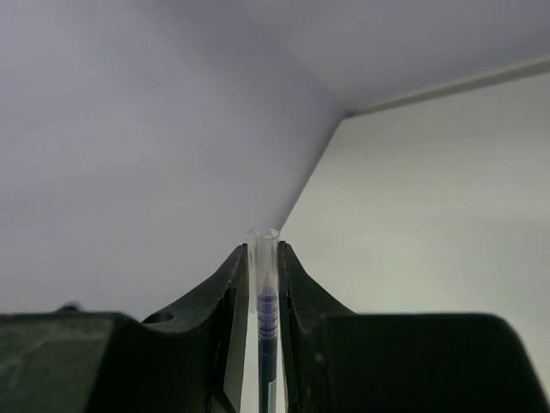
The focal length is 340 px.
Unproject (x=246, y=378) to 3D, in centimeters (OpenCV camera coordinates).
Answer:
(-5.3, 29.2, 58.5)

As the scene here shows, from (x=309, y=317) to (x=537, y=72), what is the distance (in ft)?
1.83

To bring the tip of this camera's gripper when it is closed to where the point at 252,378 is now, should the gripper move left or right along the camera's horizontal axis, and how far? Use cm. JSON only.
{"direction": "left", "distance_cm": 3.7}

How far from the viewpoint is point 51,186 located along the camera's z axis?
0.58 metres

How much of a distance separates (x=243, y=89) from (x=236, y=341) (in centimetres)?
69.0

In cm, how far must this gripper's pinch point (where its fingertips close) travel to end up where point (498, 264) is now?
32.2

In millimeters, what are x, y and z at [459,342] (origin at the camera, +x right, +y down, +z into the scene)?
(17, 13, 32)

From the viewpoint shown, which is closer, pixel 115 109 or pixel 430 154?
pixel 430 154

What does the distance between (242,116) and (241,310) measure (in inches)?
25.94

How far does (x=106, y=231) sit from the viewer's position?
0.63 metres

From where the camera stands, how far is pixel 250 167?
2.432 ft

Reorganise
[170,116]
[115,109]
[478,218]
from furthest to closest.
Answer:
[170,116]
[115,109]
[478,218]

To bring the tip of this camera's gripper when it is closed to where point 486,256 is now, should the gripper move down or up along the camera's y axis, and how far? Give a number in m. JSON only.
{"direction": "down", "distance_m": 0.034}

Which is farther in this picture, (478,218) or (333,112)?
(333,112)

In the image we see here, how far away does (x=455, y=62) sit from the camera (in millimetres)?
546

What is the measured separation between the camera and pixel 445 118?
1.801ft

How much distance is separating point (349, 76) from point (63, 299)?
71.2cm

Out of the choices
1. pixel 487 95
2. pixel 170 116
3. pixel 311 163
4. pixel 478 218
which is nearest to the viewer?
pixel 478 218

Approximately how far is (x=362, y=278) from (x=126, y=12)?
0.62m

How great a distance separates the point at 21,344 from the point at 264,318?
0.14m

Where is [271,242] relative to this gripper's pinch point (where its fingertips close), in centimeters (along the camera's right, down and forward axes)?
(0.3, -0.5, 0.0)

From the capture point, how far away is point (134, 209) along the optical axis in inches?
25.48

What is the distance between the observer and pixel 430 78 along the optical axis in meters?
0.61

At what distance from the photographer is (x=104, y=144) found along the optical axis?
615mm

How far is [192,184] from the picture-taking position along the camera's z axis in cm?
69.1

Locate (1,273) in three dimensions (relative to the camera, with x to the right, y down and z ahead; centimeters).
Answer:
(-46.0, 10.7, 56.0)

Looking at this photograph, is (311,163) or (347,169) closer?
(347,169)
